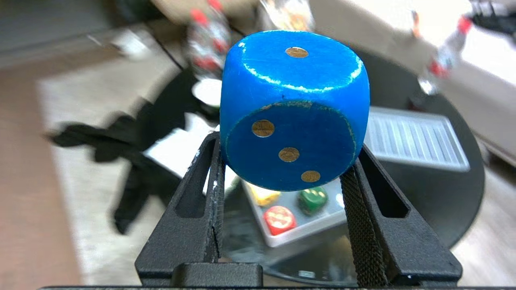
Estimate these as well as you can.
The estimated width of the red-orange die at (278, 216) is 0.05 m.
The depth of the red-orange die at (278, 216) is 0.50 m.
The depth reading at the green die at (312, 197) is 0.53 m.
